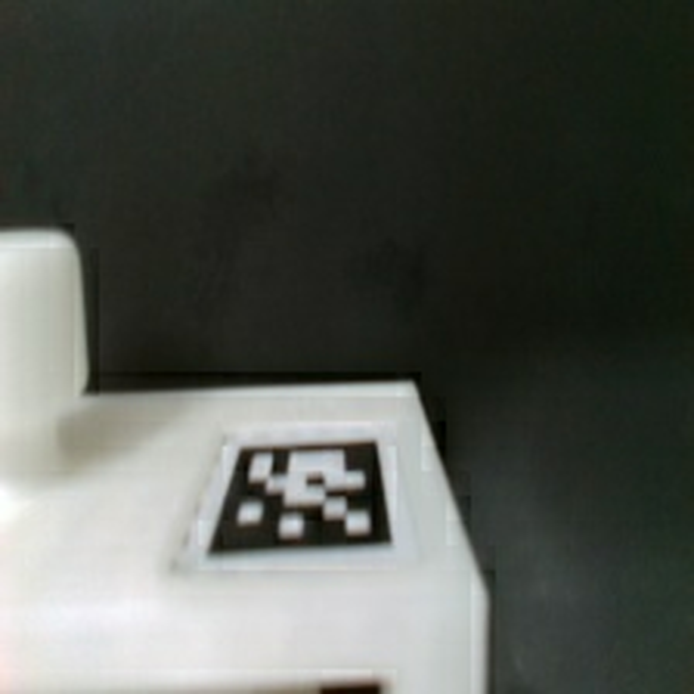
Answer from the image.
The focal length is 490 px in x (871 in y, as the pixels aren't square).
Give me the depth of the surface at (10, 156). -> I'd estimate 0.087 m.
Please tell me the depth of the surface at (342, 218) as seen from the camera. -> It's roughly 0.090 m from the lens.
What is the depth value of the surface at (140, 385)? -> About 0.093 m.
Where along the depth axis is the surface at (528, 633), counting from the camera? -> 0.103 m.
